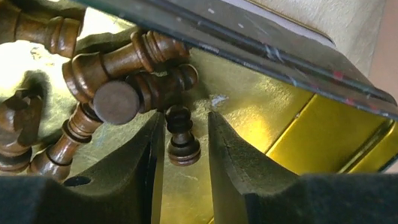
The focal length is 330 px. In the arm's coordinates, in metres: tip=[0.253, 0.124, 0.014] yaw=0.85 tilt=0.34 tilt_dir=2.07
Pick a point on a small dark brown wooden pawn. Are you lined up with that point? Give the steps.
Small dark brown wooden pawn: pixel (182, 141)
Going straight down, the gripper lands at: (186, 118)
Gap right in the picture ≈ -0.003 m
Gap up in the picture ≈ -0.006 m
Picture right, in the arm's axes = (cos(yaw), sin(yaw)) = (cos(0.85), sin(0.85)) = (0.660, 0.751)
Picture up, in the arm's axes = (-sin(yaw), cos(yaw)) = (-0.751, 0.660)
Move = gap right × picture right + gap up × picture up = -0.003 × (0.660, 0.751) + (-0.006) × (-0.751, 0.660) = (0.003, -0.006) m
New position = tip + move = (0.253, 0.124) + (0.003, -0.006) = (0.256, 0.118) m
Distance to move = √(0.003² + (-0.006)²) = 0.007 m
Lined up (within 0.02 m)? 0.007 < 0.02, so yes
